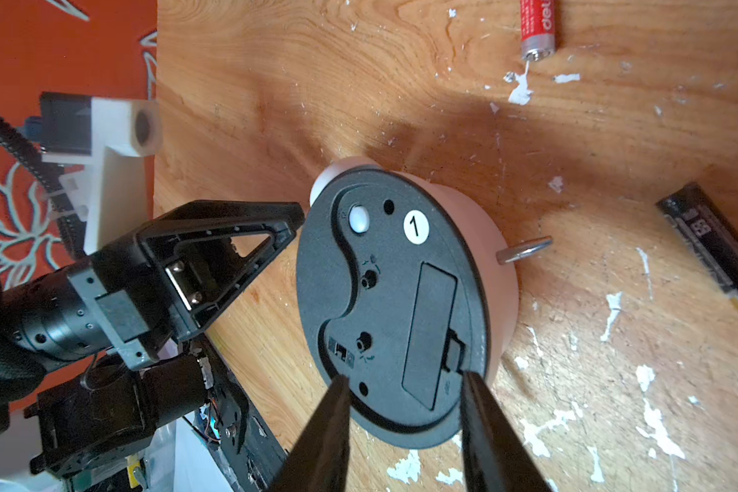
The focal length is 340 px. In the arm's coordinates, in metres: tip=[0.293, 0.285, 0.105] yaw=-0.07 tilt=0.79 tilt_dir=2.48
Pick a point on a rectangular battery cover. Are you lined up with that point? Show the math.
Rectangular battery cover: pixel (429, 330)
Spot straight below the gripper: (474, 345)
Offset right in the picture ≈ -0.021 m
Offset up in the picture ≈ 0.000 m
Picture right, in the arm's axes = (cos(yaw), sin(yaw)) = (cos(-0.07), sin(-0.07)) = (0.998, -0.070)
Picture up, in the arm's axes = (-sin(yaw), cos(yaw)) = (0.070, 0.998)
Move = offset right × picture right + offset up × picture up = -0.021 × (0.998, -0.070) + 0.000 × (0.070, 0.998) = (-0.021, 0.001) m
Target = tip + move = (0.293, 0.285) + (-0.021, 0.001) = (0.272, 0.286) m
Distance to move = √((-0.021)² + 0.001²) = 0.021 m
Lined up (within 0.02 m)? 0.021 ≥ 0.02, so no
